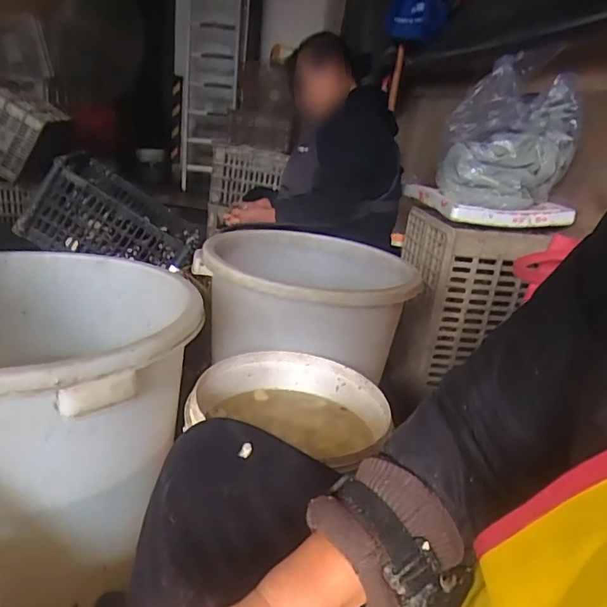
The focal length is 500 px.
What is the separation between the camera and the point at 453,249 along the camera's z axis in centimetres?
123.8

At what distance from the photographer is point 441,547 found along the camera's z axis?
32.9cm

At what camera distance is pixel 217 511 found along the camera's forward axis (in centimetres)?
46.0

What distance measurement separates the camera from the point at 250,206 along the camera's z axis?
1.542 m

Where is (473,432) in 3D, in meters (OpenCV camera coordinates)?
(0.116, 0.088, 0.341)

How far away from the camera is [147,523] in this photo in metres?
0.535

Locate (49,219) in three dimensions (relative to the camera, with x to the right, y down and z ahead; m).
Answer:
(-0.740, -0.244, 1.460)

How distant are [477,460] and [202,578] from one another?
0.296 metres

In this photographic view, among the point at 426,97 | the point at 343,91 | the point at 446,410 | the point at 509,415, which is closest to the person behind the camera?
the point at 509,415

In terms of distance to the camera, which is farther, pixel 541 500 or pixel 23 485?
pixel 23 485

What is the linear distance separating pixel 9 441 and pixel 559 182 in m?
1.287

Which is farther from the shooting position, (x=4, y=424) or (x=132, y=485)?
(x=132, y=485)

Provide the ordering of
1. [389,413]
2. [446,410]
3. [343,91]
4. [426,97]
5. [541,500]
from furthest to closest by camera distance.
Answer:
[426,97]
[343,91]
[389,413]
[446,410]
[541,500]

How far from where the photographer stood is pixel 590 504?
0.589 ft

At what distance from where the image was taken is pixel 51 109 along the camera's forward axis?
239.3 centimetres

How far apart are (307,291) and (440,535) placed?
1.944 ft

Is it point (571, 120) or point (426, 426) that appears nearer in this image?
point (426, 426)

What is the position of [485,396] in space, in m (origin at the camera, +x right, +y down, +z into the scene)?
(0.119, 0.061, 0.329)

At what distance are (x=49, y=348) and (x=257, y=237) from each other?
20.91 inches

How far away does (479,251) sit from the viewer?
125.7cm

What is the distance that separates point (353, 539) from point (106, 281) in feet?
2.276

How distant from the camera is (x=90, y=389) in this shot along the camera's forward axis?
0.519 m

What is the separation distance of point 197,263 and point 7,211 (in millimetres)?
1980
